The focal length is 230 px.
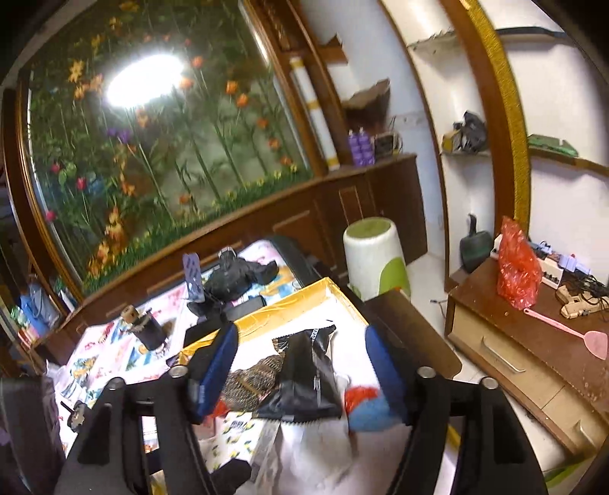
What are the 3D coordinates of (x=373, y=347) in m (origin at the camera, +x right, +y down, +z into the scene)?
(0.034, 0.040, 0.101)

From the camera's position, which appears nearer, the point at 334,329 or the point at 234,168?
the point at 334,329

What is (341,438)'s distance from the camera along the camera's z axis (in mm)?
135

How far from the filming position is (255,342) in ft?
0.990

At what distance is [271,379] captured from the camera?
0.656 ft

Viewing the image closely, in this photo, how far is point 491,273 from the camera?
0.725 meters

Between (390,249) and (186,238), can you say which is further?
(186,238)

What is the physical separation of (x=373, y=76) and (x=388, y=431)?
174.8 centimetres

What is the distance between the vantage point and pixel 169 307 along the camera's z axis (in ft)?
1.682

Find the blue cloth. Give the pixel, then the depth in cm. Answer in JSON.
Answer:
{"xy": [369, 413], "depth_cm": 13.9}

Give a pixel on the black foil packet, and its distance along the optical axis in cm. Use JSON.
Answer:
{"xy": [305, 381], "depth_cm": 17.0}

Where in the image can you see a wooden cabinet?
(533, 343)

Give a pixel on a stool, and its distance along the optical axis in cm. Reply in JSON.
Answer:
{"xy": [375, 255], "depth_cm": 104.4}

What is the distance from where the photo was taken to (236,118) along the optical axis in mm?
1121

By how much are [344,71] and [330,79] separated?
14.98 inches

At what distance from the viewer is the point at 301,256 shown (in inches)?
19.76

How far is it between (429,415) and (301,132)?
1.396 m

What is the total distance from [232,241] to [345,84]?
1349 millimetres

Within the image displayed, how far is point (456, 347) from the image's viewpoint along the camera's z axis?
808 millimetres

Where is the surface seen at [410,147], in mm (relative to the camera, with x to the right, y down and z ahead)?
(704, -741, 1244)

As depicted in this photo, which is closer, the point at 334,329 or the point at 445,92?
the point at 334,329
